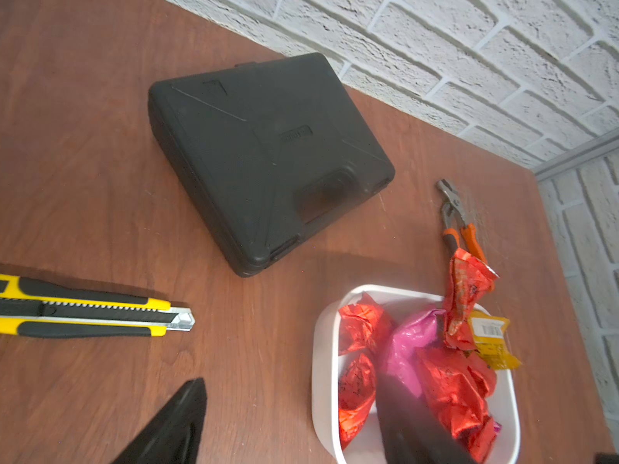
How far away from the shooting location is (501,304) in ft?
1.512

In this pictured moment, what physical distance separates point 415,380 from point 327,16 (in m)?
0.477

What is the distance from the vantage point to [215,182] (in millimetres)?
231

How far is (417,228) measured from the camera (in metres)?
0.427

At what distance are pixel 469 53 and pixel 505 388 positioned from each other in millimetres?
477

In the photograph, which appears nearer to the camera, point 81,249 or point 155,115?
point 81,249

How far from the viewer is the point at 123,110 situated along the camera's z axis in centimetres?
27.6

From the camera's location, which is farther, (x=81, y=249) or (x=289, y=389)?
(x=289, y=389)

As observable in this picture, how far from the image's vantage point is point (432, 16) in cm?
41.1

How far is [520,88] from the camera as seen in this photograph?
51.9 centimetres

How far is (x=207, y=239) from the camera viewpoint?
0.896 ft

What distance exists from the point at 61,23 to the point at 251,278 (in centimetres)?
34.2

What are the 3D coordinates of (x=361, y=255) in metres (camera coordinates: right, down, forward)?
(0.070, 0.030, 0.359)

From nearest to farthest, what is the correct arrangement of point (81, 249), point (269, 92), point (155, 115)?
1. point (81, 249)
2. point (155, 115)
3. point (269, 92)

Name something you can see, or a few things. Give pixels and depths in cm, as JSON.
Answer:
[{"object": "pliers", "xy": [474, 242], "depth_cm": 46.2}, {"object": "red bag", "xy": [466, 289], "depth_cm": 29.1}, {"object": "knife", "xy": [67, 307], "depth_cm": 19.4}]

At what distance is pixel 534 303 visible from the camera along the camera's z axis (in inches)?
19.88

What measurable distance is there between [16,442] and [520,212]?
80.7cm

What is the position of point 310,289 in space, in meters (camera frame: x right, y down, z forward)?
(-0.001, 0.064, 0.309)
